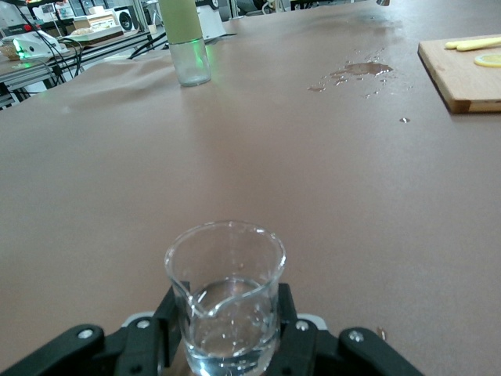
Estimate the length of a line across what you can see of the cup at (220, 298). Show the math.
Physical size ≈ 4.6 cm
Endpoints: (176, 298), (277, 298)
Size in pixels = 277 − 176 = 101 px
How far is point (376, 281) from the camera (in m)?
0.185
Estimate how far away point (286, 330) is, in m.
0.114
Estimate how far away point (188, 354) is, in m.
0.141
